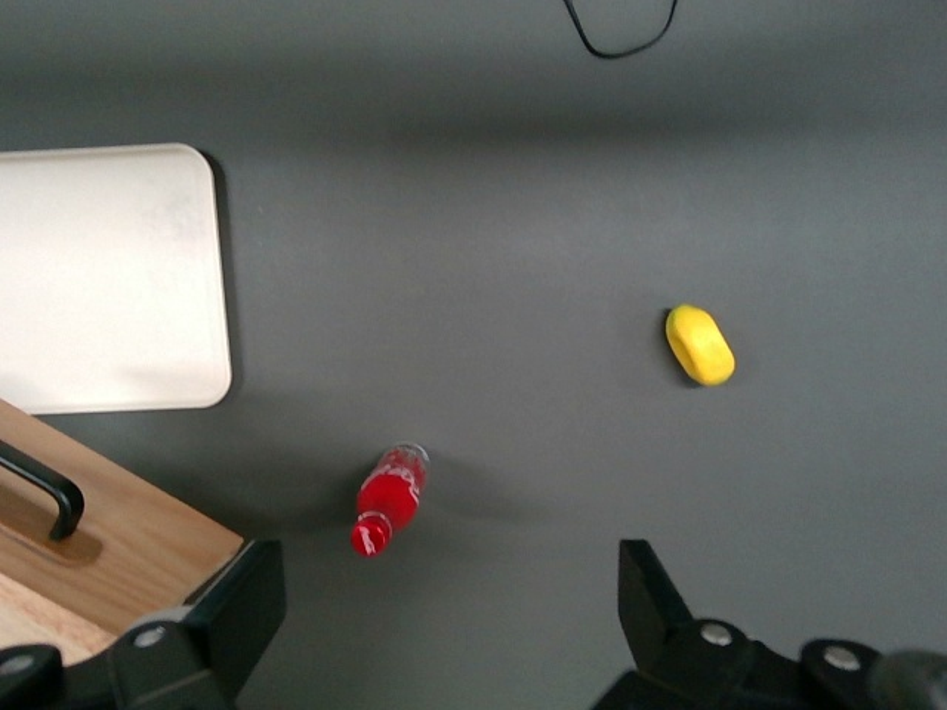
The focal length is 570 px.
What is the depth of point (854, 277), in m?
0.592
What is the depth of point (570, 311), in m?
0.597
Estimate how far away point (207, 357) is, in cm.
60.4
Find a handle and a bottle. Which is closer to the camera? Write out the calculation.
Handle: at (21, 465), depth ≈ 33.4 cm
Bottle: at (389, 496), depth ≈ 47.9 cm
Comparison: 33.4 < 47.9
Closer to the camera: handle
